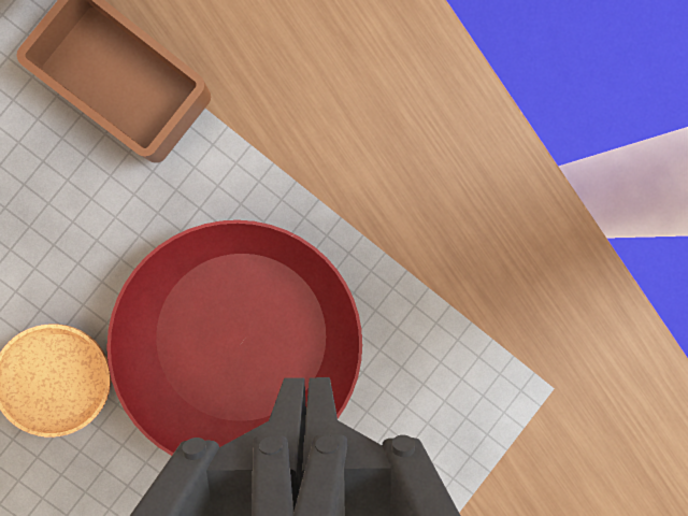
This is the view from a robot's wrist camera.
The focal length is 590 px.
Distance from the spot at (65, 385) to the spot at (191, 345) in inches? ~2.9 inches
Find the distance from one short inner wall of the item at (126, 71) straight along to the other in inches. ~3.1 inches
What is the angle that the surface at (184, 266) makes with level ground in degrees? ~54 degrees
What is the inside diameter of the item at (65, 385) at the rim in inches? ~2.3 inches
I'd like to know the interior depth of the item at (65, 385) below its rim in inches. ~0.4 inches
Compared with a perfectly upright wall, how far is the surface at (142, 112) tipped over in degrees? ~90 degrees
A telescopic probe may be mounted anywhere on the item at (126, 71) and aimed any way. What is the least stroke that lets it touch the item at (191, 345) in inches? ~1.8 inches
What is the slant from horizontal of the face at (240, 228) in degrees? ~68 degrees
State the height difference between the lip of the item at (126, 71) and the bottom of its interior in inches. ~0.8 inches
